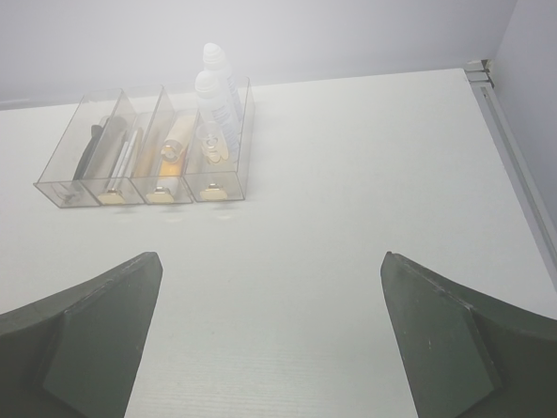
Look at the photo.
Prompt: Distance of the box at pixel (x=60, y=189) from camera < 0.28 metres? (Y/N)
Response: N.

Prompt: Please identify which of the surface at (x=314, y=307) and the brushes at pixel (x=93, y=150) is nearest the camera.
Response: The surface at (x=314, y=307).

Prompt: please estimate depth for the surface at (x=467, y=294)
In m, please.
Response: About 0.097 metres.

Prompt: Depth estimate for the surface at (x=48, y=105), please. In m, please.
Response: About 0.796 metres.

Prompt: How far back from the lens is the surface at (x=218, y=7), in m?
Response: About 0.636 metres.

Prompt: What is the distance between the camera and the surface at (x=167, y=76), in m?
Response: About 0.758 metres.

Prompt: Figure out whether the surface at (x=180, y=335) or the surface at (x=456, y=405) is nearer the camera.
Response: The surface at (x=456, y=405).

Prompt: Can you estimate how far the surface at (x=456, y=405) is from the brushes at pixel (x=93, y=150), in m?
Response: About 0.695 metres.

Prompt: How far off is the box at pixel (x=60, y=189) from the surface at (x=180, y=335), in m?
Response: About 0.299 metres.

